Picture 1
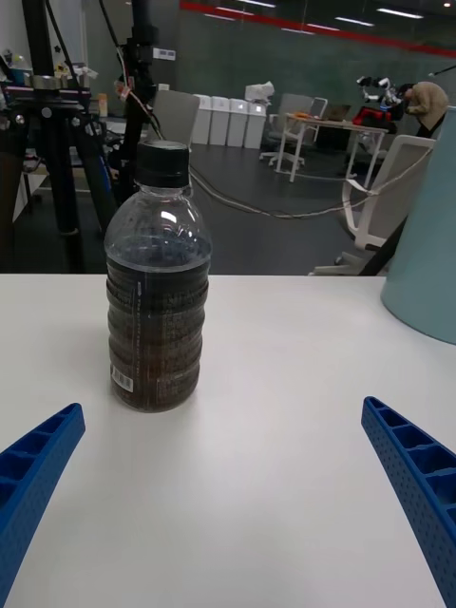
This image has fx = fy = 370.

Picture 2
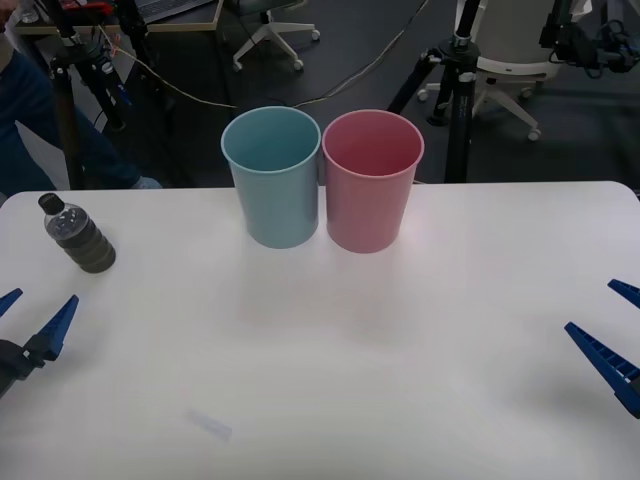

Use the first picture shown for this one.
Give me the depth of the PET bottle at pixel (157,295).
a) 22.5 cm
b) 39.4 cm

a

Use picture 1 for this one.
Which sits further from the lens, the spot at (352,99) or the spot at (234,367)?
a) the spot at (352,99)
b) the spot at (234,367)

a

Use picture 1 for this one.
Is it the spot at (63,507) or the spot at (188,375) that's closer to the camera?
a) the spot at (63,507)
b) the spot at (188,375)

a

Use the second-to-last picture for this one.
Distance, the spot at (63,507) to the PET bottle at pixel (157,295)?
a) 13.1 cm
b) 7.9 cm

a

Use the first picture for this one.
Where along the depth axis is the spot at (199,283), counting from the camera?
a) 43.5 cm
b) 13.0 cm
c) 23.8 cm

c

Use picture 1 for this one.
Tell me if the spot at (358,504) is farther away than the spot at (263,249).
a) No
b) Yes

a

